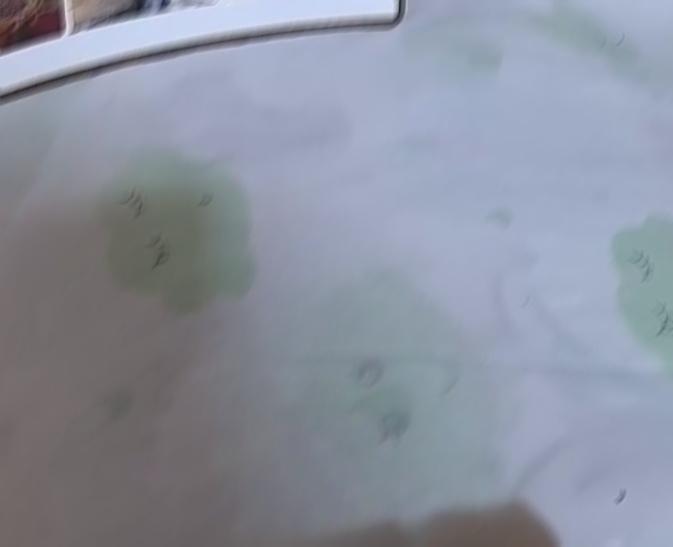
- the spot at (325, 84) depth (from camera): 24.1 cm.
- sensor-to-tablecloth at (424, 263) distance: 17.8 cm.
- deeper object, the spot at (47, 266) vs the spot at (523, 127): The spot at (523, 127).
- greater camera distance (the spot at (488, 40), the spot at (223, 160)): The spot at (488, 40).
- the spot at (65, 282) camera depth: 17.0 cm.
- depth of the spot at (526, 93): 25.0 cm.
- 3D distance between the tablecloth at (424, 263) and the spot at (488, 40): 15.3 cm.
